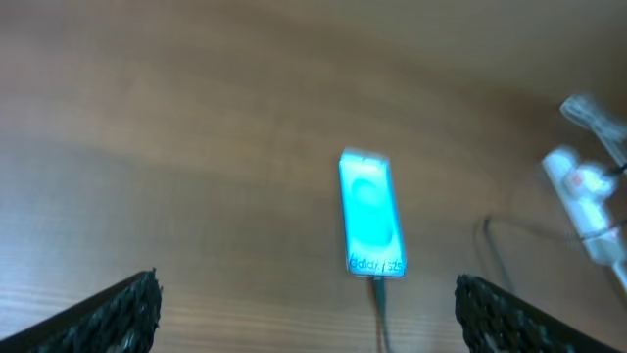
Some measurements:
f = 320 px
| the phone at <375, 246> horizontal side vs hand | right |
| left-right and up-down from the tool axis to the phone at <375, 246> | right 6.7 cm, down 14.7 cm |
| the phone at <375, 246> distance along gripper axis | 20.6 cm |
